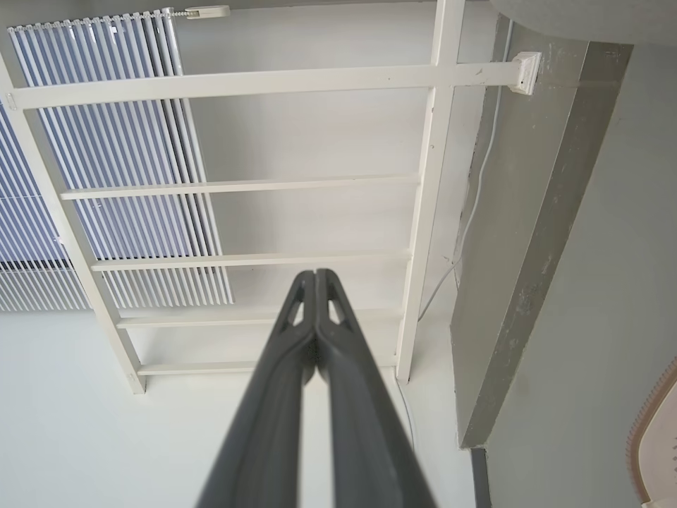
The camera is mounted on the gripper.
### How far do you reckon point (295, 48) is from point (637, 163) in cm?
I'd say 73.1 cm.

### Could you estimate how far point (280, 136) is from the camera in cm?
About 94.5 cm.

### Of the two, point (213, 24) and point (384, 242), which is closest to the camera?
The nearer one is point (213, 24).

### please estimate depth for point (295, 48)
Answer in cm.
It's 84.0 cm away.

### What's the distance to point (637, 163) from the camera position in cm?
Looks like 54.7 cm.

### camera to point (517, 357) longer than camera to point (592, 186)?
Yes

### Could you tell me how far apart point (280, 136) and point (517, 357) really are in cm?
That's roughly 83.3 cm.

